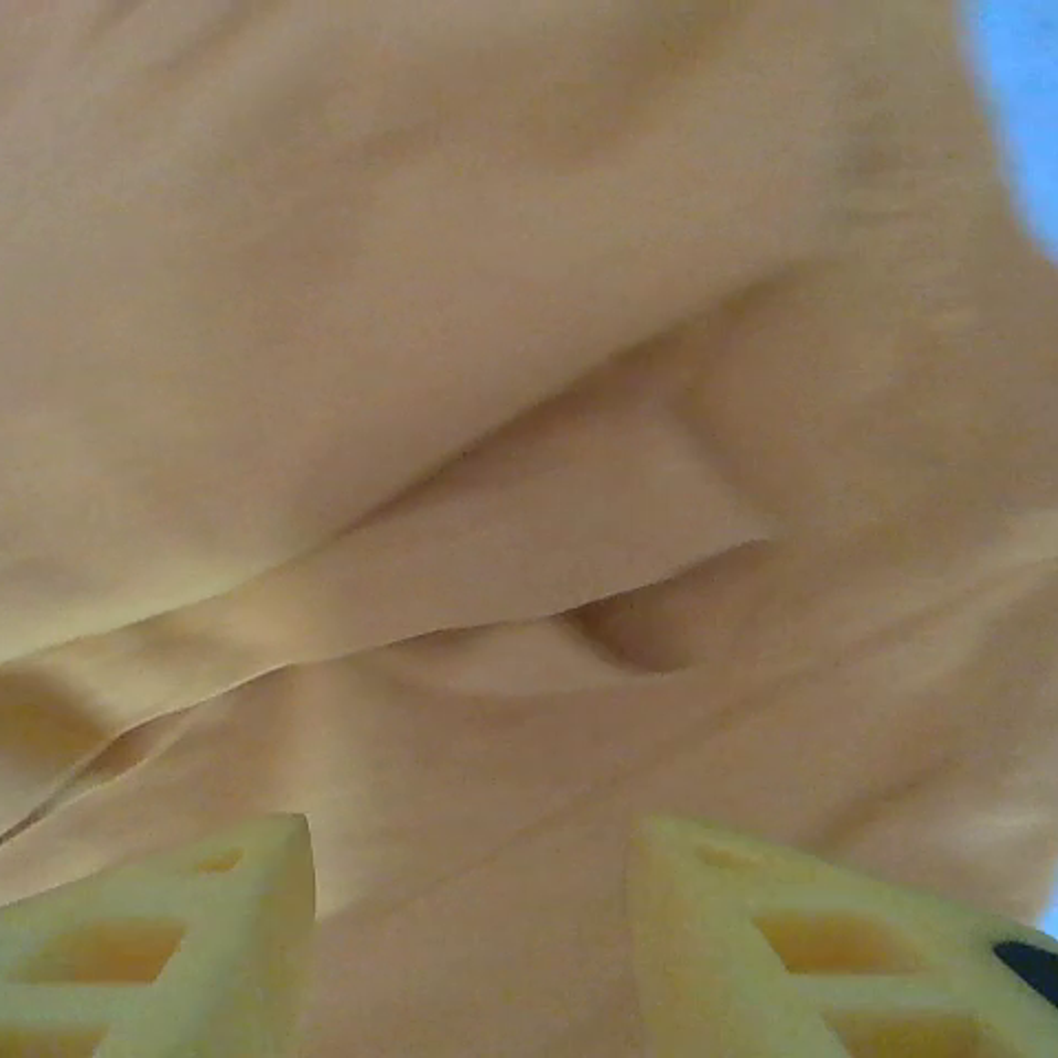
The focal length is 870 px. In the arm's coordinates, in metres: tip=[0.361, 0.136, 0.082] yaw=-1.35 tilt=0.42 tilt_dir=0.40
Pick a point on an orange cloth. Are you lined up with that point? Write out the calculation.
Orange cloth: pixel (470, 430)
Spot straight below the gripper: (493, 706)
Offset right in the image ≈ -0.003 m
Offset up in the image ≈ 0.050 m
Image right, in the arm's axes = (cos(yaw), sin(yaw)) = (cos(-1.35), sin(-1.35)) = (0.219, -0.976)
Image up, in the arm's axes = (-sin(yaw), cos(yaw)) = (0.976, 0.219)
Move = offset right · image right + offset up · image up = -0.003 · (0.219, -0.976) + 0.050 · (0.976, 0.219) = (0.048, 0.014) m
Goal = tip + move = (0.361, 0.136) + (0.048, 0.014) = (0.409, 0.150) m
Length of the move = √(0.048² + 0.014²) = 0.050 m
Lined up (within 0.02 m)? 0.050 ≥ 0.02, so no
